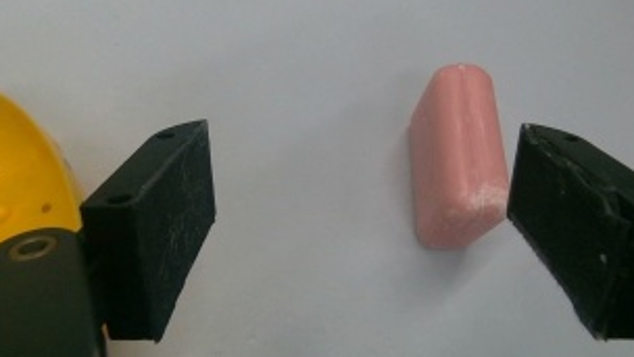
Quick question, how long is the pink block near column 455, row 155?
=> About 8.3 centimeters.
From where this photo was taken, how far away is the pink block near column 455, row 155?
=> Looks like 19.0 centimeters.
